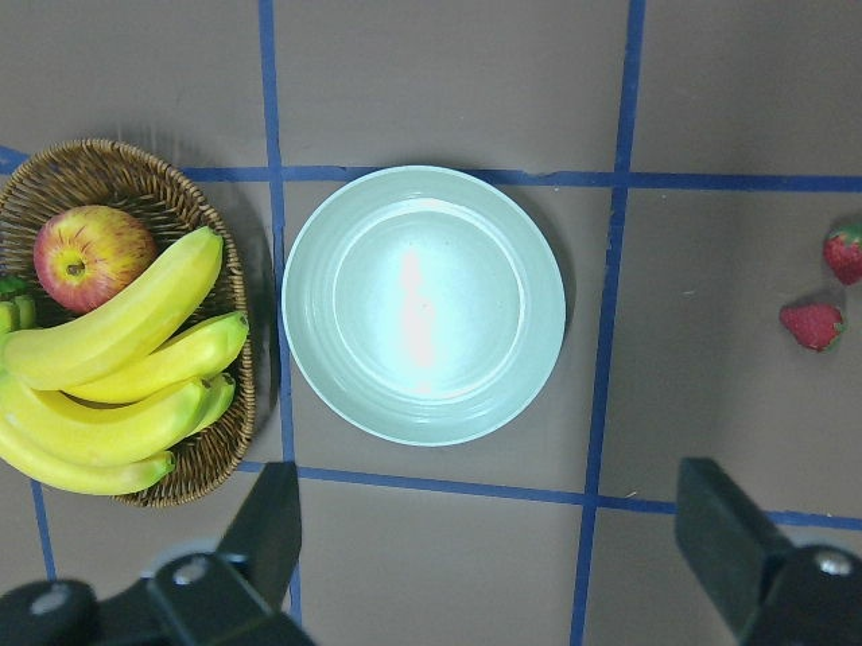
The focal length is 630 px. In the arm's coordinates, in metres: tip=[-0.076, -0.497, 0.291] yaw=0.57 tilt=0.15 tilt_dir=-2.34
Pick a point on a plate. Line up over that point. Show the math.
Plate: pixel (423, 302)
Spot straight below the gripper: (526, 280)
Offset right in the picture ≈ -0.073 m
Offset up in the picture ≈ -0.019 m
Picture right, in the arm's axes = (cos(yaw), sin(yaw)) = (cos(0.57), sin(0.57)) = (0.842, 0.540)
Picture up, in the arm's axes = (-sin(yaw), cos(yaw)) = (-0.540, 0.842)
Move = offset right · picture right + offset up · picture up = -0.073 · (0.842, 0.540) + (-0.019) · (-0.540, 0.842) = (-0.051, -0.055) m
Target = tip + move = (-0.076, -0.497) + (-0.051, -0.055) = (-0.127, -0.552) m
Length of the move = √((-0.051)² + (-0.055)²) = 0.075 m
Lined up before moving (within 0.02 m)? 0.075 ≥ 0.02, so no
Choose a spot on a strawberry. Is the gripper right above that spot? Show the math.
Strawberry: pixel (815, 323)
Spot straight below the gripper: (526, 280)
Offset right in the picture ≈ 0.180 m
Offset up in the picture ≈ -0.024 m
Picture right, in the arm's axes = (cos(yaw), sin(yaw)) = (cos(0.57), sin(0.57)) = (0.842, 0.540)
Picture up, in the arm's axes = (-sin(yaw), cos(yaw)) = (-0.540, 0.842)
Move = offset right · picture right + offset up · picture up = 0.180 · (0.842, 0.540) + (-0.024) · (-0.540, 0.842) = (0.165, 0.077) m
Target = tip + move = (-0.076, -0.497) + (0.165, 0.077) = (0.089, -0.420) m
Length of the move = √(0.165² + 0.077²) = 0.182 m
Lined up (within 0.02 m)? 0.182 ≥ 0.02, so no
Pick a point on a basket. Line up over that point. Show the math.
Basket: pixel (82, 171)
Spot straight below the gripper: (526, 280)
Offset right in the picture ≈ -0.313 m
Offset up in the picture ≈ 0.076 m
Picture right, in the arm's axes = (cos(yaw), sin(yaw)) = (cos(0.57), sin(0.57)) = (0.842, 0.540)
Picture up, in the arm's axes = (-sin(yaw), cos(yaw)) = (-0.540, 0.842)
Move = offset right · picture right + offset up · picture up = -0.313 · (0.842, 0.540) + 0.076 · (-0.540, 0.842) = (-0.305, -0.105) m
Target = tip + move = (-0.076, -0.497) + (-0.305, -0.105) = (-0.381, -0.602) m
Length of the move = √((-0.305)² + (-0.105)²) = 0.323 m
Lined up before moving (within 0.02 m)? 0.323 ≥ 0.02, so no
